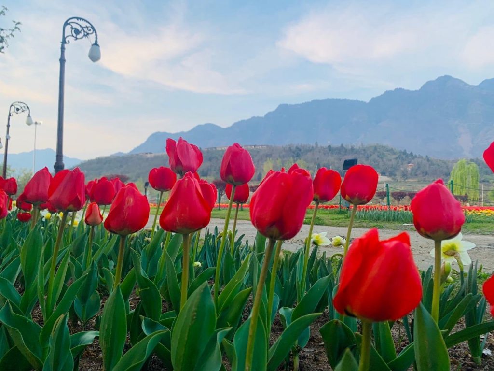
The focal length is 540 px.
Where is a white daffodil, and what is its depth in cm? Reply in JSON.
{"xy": [455, 250], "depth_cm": 93.6}
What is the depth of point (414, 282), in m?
0.497
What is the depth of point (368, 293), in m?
0.501
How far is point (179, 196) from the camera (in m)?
0.653
